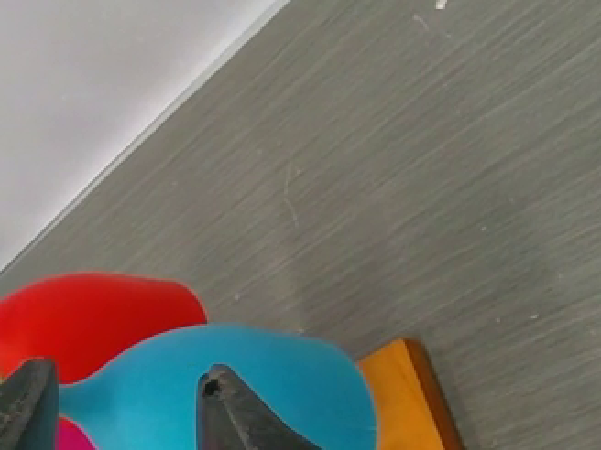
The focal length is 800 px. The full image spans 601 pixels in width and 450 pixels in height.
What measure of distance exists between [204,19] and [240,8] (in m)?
0.033

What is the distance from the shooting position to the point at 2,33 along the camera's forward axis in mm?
648

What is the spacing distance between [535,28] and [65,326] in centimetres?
34.4

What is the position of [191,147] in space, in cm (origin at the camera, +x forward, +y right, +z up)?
(72.7, -10.2, 7.1)

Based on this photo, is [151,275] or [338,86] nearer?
[338,86]

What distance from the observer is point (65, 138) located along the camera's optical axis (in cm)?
77.8

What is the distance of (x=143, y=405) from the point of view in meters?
0.264

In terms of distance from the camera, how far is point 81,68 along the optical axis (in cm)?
70.6

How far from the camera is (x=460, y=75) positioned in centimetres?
55.2

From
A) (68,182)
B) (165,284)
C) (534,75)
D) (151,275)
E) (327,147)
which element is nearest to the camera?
(165,284)

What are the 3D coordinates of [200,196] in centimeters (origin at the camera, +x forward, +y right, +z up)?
(70.4, -9.0, 2.5)

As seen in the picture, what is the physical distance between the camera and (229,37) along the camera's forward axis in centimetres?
71.5

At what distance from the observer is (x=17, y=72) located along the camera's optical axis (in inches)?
27.13

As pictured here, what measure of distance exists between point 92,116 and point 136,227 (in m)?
0.118

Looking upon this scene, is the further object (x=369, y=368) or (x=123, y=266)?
(x=123, y=266)

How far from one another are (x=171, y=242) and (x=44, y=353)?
1.283 ft

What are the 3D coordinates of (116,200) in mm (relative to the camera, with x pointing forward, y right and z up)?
(795, -189, 26)

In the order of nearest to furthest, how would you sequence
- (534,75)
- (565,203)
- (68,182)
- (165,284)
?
(165,284) → (565,203) → (534,75) → (68,182)

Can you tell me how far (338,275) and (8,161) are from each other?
395 mm

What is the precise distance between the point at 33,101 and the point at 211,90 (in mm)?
168

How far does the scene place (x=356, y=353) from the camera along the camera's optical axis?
55.6 cm

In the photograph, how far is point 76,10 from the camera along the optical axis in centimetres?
65.0

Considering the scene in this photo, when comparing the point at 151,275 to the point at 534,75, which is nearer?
the point at 534,75
